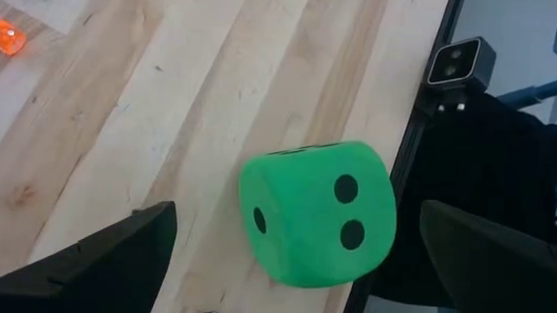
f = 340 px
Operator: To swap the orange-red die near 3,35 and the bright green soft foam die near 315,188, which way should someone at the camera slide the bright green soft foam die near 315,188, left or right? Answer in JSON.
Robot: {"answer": "left"}
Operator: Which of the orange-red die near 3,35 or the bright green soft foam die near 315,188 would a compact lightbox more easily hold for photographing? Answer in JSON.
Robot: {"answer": "the orange-red die"}
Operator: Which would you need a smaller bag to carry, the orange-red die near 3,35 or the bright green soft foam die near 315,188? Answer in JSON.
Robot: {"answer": "the orange-red die"}
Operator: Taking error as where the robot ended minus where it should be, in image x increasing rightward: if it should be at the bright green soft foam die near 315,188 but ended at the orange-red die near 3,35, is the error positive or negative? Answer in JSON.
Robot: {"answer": "negative"}
